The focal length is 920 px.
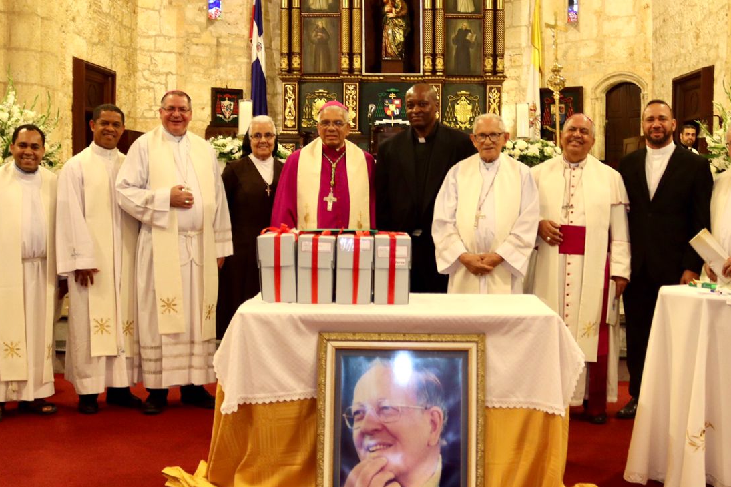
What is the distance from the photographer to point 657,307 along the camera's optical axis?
4294mm

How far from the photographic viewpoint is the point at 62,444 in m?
5.13

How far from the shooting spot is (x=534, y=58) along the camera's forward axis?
13.2 metres

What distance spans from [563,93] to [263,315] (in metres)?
10.9

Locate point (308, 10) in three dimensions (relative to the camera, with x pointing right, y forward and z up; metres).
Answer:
(-0.85, 13.80, 3.50)

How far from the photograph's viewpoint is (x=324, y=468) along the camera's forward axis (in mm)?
3845

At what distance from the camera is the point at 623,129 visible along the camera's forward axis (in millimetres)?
13896

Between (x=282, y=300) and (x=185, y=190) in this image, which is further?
(x=185, y=190)

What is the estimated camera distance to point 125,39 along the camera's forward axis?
13.2 meters

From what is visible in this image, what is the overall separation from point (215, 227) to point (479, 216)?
1837mm

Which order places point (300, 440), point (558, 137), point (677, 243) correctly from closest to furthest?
point (300, 440) < point (677, 243) < point (558, 137)

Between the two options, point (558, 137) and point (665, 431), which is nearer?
point (665, 431)

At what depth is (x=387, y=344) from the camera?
384cm

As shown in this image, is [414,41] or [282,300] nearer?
[282,300]

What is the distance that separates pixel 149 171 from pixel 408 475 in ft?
9.91

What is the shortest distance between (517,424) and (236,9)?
38.5 feet

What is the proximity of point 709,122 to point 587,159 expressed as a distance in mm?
5924

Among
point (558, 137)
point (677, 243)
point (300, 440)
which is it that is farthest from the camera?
point (558, 137)

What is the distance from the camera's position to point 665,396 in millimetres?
4240

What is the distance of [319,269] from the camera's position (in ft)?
13.2

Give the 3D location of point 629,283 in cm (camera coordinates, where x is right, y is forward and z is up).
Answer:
(165, 566, -25)

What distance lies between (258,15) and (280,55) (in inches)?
25.8

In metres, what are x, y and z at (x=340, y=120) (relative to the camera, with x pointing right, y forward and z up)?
(-0.15, 5.49, 0.74)
